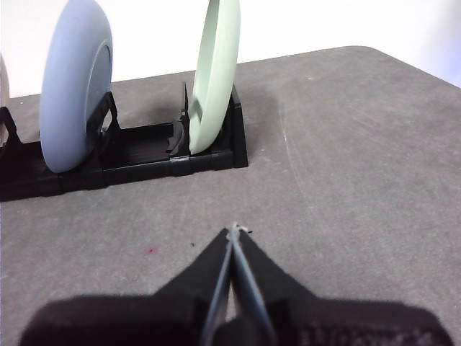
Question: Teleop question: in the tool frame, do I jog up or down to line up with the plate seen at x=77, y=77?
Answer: up

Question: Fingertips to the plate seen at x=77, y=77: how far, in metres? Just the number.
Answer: 0.246

